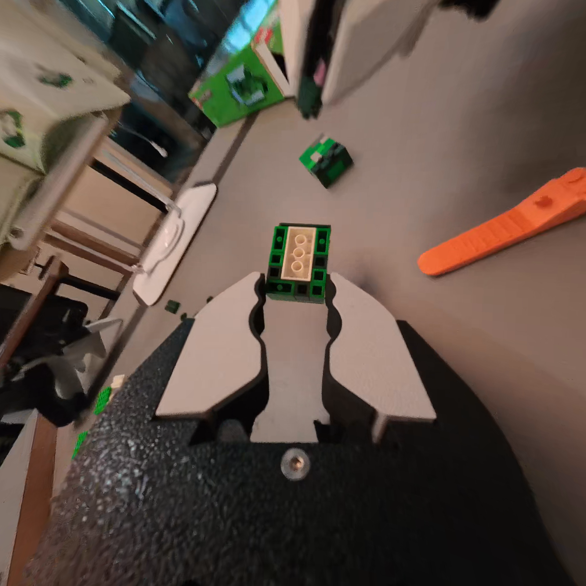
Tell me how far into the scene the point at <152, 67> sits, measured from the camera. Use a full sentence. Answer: The point at <152, 67> lies at roughly 2748 mm from the camera.
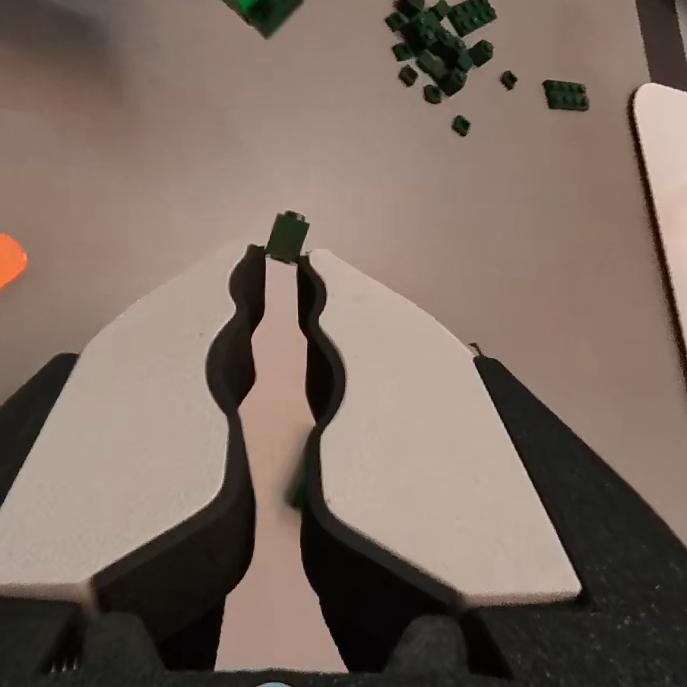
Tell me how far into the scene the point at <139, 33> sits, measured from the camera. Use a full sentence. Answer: The point at <139, 33> lies at roughly 221 mm from the camera.
